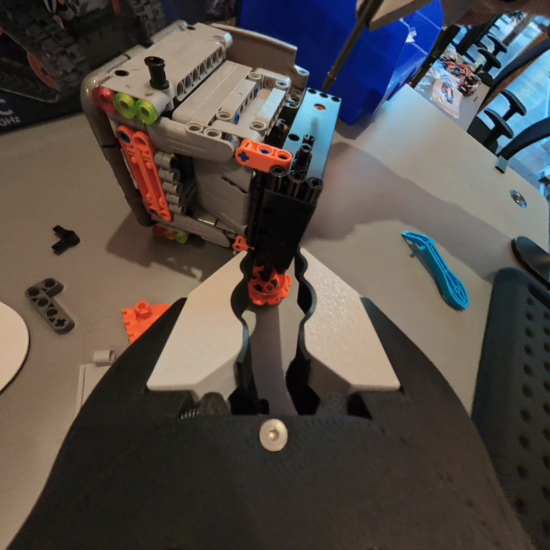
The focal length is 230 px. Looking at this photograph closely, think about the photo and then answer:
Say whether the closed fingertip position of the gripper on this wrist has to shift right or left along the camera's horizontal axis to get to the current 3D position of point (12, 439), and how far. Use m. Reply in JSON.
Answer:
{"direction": "left", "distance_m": 0.129}

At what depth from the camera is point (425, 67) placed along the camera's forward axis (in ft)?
3.824

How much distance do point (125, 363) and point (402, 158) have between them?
0.386m

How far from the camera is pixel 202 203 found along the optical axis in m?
0.139

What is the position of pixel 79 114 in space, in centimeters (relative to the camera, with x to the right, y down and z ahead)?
(-16.3, -13.4, 19.3)

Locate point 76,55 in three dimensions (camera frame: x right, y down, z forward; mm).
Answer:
(-142, -157, 165)

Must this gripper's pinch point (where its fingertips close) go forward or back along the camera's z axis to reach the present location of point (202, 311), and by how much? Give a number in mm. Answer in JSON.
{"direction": "back", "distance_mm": 65}

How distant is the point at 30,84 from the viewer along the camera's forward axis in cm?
15.9

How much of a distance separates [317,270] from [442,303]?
0.664ft

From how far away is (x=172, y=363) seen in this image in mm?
68

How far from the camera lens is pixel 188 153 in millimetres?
102

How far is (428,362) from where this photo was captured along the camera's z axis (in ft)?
0.224

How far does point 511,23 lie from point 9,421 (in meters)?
5.446

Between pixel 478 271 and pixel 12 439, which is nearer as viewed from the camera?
pixel 12 439

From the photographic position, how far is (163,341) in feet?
0.246

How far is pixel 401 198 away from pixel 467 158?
21.0 centimetres

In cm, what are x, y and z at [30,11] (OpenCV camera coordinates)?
(-14.5, -15.6, 13.7)

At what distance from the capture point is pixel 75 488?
0.045 meters

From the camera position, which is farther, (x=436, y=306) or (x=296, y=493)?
(x=436, y=306)

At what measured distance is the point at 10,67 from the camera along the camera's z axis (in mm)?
147

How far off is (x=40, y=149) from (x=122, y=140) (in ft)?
0.426

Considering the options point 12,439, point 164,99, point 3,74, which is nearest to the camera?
point 164,99

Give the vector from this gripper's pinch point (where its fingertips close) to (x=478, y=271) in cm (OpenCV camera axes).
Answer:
(24.4, 1.1, 12.5)

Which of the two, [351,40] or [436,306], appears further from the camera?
[436,306]

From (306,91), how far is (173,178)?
9.0 cm

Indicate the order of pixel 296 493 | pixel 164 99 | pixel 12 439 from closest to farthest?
1. pixel 296 493
2. pixel 164 99
3. pixel 12 439

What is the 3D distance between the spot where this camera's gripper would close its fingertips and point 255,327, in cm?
5.9
